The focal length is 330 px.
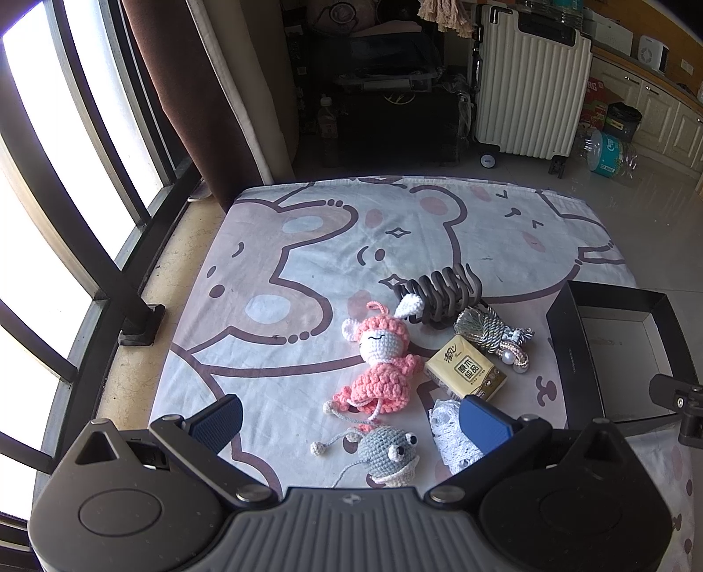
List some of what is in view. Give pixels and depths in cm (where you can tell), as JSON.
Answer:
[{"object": "window railing", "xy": [88, 229]}, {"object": "grey tassel cord", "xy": [492, 331]}, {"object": "yellow tissue pack", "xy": [467, 372], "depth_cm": 31.3}, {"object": "cartoon-print cloth", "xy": [308, 247], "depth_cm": 47.5}, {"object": "grey crochet frog", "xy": [389, 453], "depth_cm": 25.4}, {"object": "pink crochet doll", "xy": [379, 368], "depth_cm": 31.1}]

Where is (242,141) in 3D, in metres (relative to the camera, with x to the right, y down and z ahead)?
(-0.186, -0.309, 0.484)

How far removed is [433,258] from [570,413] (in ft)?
0.89

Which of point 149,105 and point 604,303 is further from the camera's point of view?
point 149,105

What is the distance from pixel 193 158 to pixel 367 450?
0.53 metres

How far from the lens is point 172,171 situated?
0.54 m

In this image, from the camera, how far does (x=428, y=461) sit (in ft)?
0.96

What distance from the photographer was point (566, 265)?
42.0cm

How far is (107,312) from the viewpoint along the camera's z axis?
0.38 meters

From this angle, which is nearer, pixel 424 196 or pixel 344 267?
pixel 344 267

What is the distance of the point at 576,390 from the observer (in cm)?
28.4

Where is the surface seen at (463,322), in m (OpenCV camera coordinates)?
(0.118, 0.002, 0.327)

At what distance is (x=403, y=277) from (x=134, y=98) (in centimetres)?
56.6

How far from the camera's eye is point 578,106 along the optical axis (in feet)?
2.13

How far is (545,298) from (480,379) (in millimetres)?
178

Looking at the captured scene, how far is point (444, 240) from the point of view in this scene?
0.46 metres

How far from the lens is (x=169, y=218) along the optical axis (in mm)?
536

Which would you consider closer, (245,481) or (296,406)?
(245,481)
